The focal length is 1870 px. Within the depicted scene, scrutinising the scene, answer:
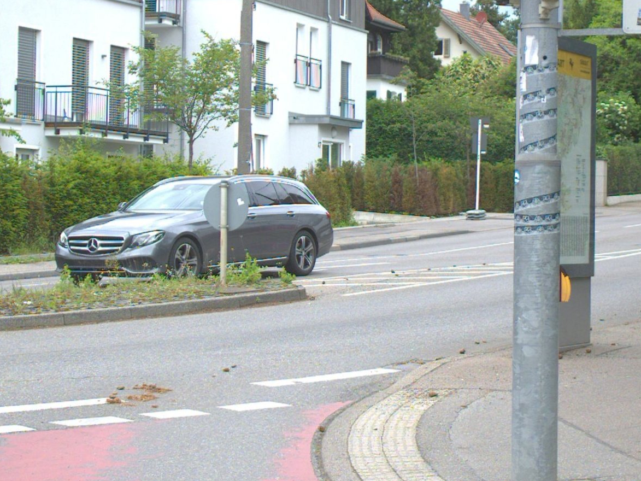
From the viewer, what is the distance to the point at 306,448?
428 inches

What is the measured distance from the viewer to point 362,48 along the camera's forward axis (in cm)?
6779

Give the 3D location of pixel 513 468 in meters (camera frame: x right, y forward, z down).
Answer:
(1.03, 10.06, 1.21)

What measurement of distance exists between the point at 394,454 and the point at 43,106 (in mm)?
38399

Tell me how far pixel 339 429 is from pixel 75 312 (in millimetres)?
7266

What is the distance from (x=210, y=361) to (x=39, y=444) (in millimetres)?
4829

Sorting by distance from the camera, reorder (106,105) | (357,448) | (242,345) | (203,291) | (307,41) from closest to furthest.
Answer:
(357,448) → (242,345) → (203,291) → (106,105) → (307,41)

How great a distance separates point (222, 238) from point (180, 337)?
7.72 metres

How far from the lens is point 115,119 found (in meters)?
51.5

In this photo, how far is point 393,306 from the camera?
854 inches

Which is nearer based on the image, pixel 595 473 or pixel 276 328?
pixel 595 473

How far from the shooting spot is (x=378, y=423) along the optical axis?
11.9 m

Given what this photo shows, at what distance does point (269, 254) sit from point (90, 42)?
25777 mm

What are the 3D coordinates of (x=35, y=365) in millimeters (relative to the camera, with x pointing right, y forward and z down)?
(-2264, 14822, 986)

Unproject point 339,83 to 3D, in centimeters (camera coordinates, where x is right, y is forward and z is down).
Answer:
(65, 6560, -546)

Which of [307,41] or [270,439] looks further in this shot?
[307,41]

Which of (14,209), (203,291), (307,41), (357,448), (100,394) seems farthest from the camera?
(307,41)

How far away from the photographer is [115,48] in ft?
169

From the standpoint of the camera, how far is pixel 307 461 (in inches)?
411

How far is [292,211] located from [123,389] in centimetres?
1340

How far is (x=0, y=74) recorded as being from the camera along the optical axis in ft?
152

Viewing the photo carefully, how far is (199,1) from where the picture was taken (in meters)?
59.4

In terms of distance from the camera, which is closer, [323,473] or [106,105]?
[323,473]
